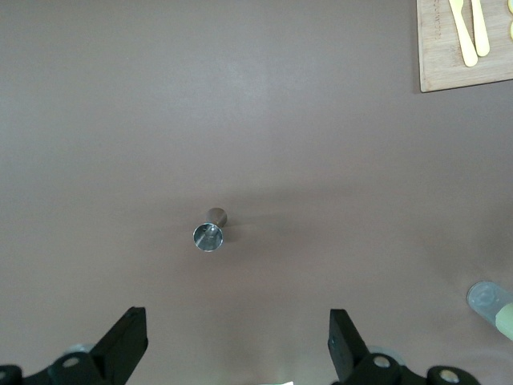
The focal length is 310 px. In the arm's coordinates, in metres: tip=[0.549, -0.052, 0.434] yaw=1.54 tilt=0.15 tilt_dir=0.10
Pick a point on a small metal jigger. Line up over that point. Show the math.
Small metal jigger: pixel (207, 236)
Spot straight below the gripper: (248, 174)
Offset right in the picture ≈ -0.069 m
Offset up in the picture ≈ -0.081 m
Picture right, in the arm's axes = (cos(yaw), sin(yaw)) = (cos(1.54), sin(1.54)) = (0.031, 1.000)
Picture up, in the arm's axes = (-sin(yaw), cos(yaw)) = (-1.000, 0.031)
Move = offset right * picture right + offset up * picture up = -0.069 * (0.031, 1.000) + (-0.081) * (-1.000, 0.031) = (0.079, -0.072) m
New position = tip + move = (0.549, -0.052) + (0.079, -0.072) = (0.628, -0.124) m
Distance to move = sqrt(0.079^2 + (-0.072)^2) = 0.107 m
Lined up already (within 0.02 m)? 0.107 >= 0.02, so no
